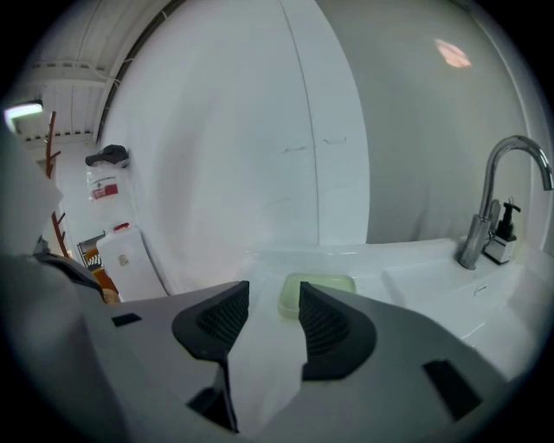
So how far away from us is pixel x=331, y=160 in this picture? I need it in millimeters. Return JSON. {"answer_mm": 209}
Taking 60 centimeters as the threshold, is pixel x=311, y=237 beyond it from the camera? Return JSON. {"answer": false}
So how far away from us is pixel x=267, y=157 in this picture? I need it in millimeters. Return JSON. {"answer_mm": 244}
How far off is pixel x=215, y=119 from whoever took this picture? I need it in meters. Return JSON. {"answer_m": 0.254}
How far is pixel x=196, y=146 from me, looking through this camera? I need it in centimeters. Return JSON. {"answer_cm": 29.1}
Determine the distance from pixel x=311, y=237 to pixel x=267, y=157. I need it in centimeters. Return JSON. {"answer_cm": 18.5}
